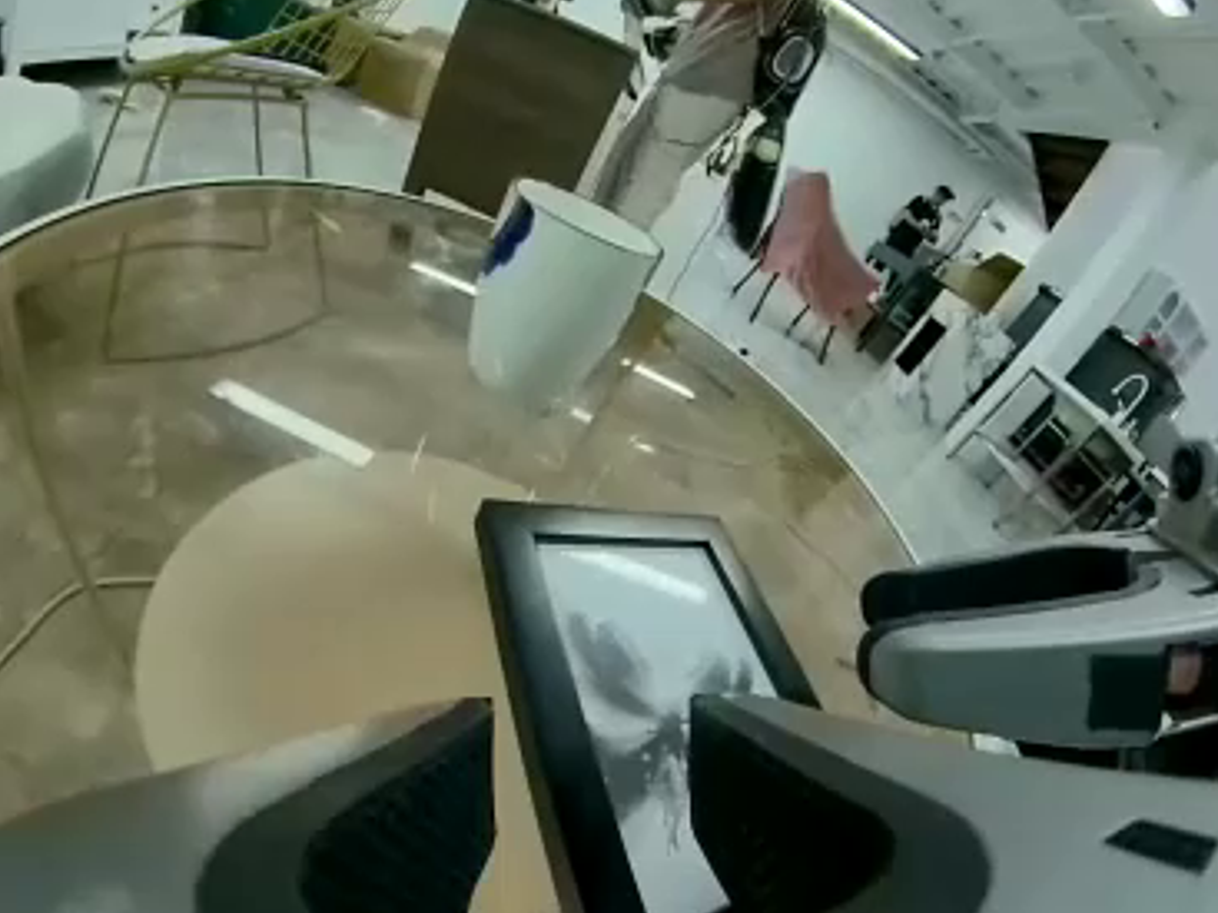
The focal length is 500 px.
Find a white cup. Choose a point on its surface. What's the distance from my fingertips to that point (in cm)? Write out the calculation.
Where the fingertips would meet: at (619, 691), depth ≈ 11.0 cm
White cup: at (562, 277), depth ≈ 19.7 cm
Forward = object depth - fingertip depth = 19.7 - 11.0 = 8.7 cm
Right of the fingertips ≈ -1.7 cm
Down from the fingertips ≈ -12.8 cm
Total distance = √(forward² + right² + down²) = √(8.7² + (-1.7)² + (-12.8)²) = 15.6 cm
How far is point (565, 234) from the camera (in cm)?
18.5
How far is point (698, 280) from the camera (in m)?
2.73
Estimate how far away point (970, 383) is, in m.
2.85
